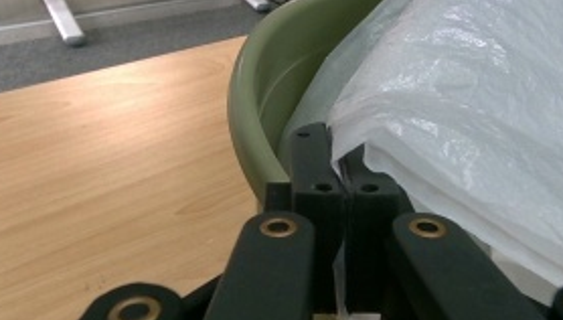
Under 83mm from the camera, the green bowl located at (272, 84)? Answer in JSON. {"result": false}
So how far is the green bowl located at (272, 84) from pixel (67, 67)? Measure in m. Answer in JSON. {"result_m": 1.466}
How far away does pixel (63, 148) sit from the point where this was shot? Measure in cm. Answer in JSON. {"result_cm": 39.0}
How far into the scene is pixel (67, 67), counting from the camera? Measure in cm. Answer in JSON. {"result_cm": 147.1}
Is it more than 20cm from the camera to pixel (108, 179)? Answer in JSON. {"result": true}
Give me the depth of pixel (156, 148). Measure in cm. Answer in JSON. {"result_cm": 40.4}
